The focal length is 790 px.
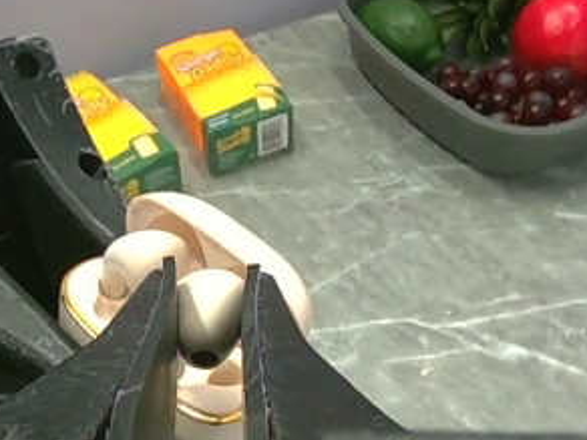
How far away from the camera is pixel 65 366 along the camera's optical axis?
9.7 centimetres

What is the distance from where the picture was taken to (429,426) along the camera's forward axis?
47.6 cm

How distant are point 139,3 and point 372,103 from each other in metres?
0.230

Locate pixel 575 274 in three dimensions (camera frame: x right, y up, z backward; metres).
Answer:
(0.192, -0.037, -0.554)

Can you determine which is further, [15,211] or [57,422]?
[15,211]

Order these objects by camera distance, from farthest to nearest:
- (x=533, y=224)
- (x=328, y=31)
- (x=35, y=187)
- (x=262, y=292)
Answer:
(x=328, y=31) → (x=533, y=224) → (x=35, y=187) → (x=262, y=292)

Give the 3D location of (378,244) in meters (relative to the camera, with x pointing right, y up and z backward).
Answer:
(0.060, -0.017, -0.572)

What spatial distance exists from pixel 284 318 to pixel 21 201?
126 mm

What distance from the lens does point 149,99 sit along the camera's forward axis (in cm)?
68.5

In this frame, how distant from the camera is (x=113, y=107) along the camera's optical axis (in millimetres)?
572

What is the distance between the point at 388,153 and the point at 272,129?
9.7 cm

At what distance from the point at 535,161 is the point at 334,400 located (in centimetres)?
53.3

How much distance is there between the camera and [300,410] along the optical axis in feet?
0.277

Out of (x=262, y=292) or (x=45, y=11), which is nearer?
(x=262, y=292)

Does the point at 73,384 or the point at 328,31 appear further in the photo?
the point at 328,31

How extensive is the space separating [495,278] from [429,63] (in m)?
0.204

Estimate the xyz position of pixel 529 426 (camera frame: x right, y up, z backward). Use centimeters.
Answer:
(13.8, -12.1, -47.6)

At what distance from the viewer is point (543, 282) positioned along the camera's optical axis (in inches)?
21.59

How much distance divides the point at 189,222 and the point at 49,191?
4.9 cm

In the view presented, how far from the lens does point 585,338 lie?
519mm

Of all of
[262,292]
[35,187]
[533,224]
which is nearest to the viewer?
[262,292]

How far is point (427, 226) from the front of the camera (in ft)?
1.912

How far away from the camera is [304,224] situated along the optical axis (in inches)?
22.98
